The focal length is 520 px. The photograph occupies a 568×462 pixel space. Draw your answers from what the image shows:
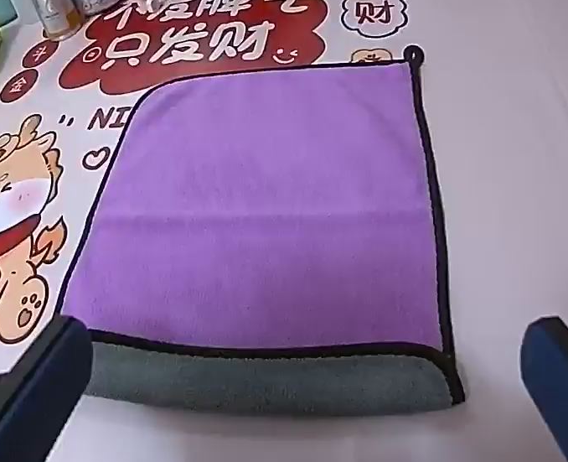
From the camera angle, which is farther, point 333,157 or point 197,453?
point 333,157

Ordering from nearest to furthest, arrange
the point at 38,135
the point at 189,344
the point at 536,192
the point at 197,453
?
1. the point at 197,453
2. the point at 189,344
3. the point at 536,192
4. the point at 38,135

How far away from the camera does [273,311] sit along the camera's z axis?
1.164 ft

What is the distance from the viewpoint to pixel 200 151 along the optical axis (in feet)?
1.485

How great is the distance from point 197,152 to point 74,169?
132 mm

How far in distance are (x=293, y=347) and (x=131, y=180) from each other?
21.7cm

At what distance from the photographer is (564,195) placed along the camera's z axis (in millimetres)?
371

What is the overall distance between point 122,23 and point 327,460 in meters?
0.584

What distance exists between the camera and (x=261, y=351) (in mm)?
337

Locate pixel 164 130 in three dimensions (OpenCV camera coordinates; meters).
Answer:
(-0.115, -0.095, 0.476)

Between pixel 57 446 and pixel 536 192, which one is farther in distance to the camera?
pixel 536 192

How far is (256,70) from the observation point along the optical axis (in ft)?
1.678

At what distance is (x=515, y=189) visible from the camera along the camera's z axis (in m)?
0.382

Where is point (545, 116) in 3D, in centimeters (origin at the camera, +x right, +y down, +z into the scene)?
(24.1, -10.1, 42.0)

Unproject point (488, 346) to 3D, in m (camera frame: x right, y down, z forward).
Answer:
(0.135, 0.080, 0.317)

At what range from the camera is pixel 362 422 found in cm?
30.5

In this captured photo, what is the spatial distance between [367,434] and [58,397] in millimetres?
244

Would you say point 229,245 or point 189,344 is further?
point 229,245

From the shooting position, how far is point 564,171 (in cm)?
38.4

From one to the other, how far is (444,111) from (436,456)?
299mm

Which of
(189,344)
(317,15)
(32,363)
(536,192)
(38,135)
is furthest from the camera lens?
(317,15)

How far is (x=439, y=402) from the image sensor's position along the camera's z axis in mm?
292

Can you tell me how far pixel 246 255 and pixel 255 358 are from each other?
0.276 ft
